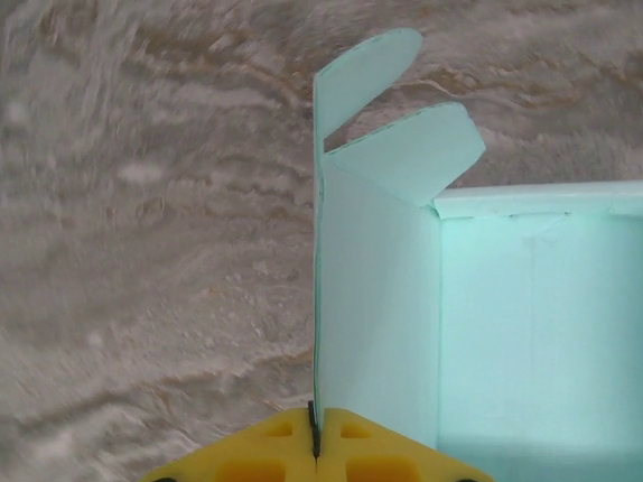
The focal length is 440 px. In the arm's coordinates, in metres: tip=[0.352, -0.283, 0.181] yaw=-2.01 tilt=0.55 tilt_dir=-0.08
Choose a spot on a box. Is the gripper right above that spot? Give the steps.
Box: at (490, 318)
Where the gripper would land: (376, 348)
Error right in the image ≈ 0.060 m
Error up in the image ≈ 0.017 m
Image right, in the arm's axes = (cos(yaw), sin(yaw)) = (cos(-2.01), sin(-2.01)) = (-0.425, -0.905)
Image up, in the arm's axes = (-sin(yaw), cos(yaw)) = (0.905, -0.425)
Move = error right × image right + error up × image up = 0.060 × (-0.425, -0.905) + 0.017 × (0.905, -0.425) = (-0.010, -0.062) m
Goal = tip + move = (0.352, -0.283) + (-0.010, -0.062) = (0.342, -0.345) m
Length of the move = √((-0.010)² + (-0.062)²) = 0.063 m
Lined up (within 0.02 m)? 0.063 ≥ 0.02, so no
